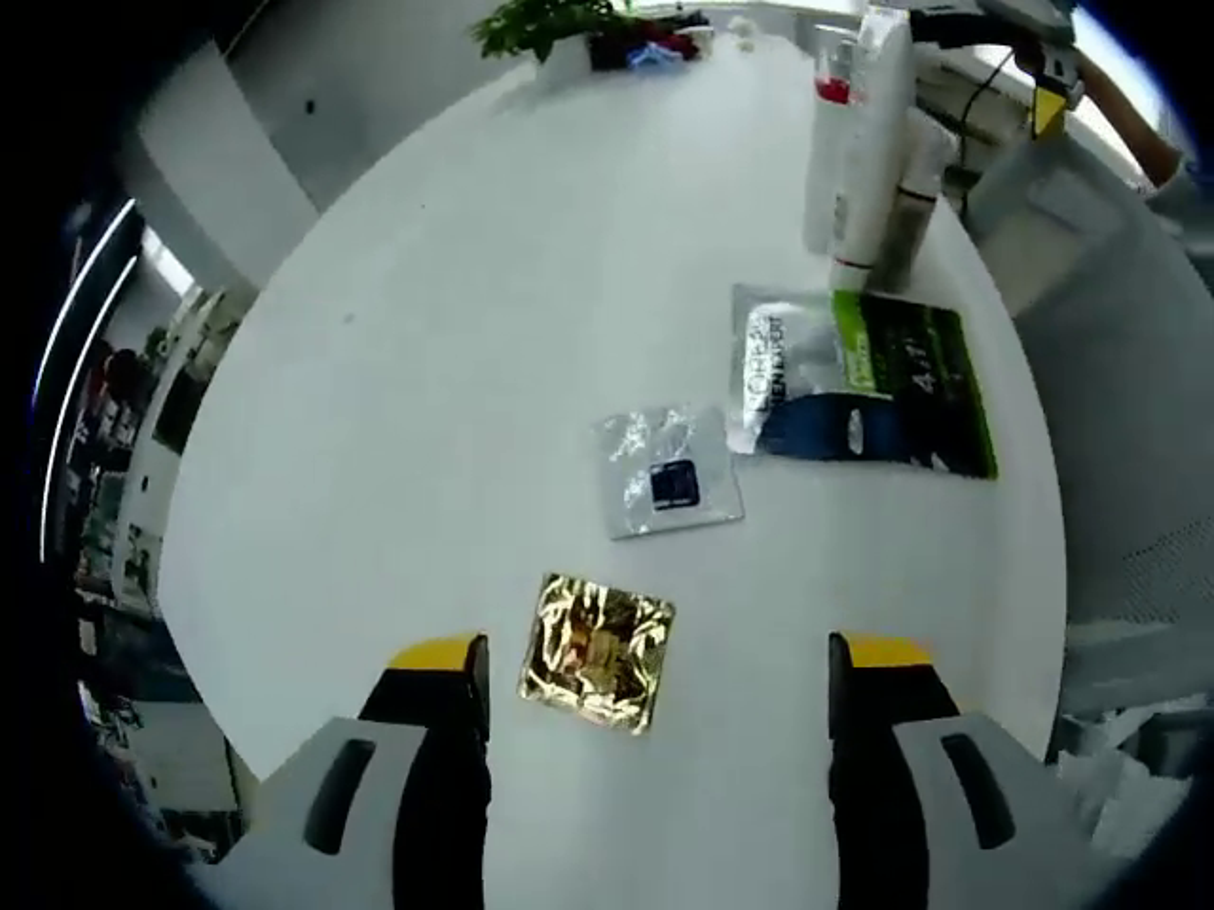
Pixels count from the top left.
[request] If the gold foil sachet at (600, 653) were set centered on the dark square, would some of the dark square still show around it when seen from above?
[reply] No.
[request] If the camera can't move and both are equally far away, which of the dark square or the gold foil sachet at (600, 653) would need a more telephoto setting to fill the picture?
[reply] The dark square.
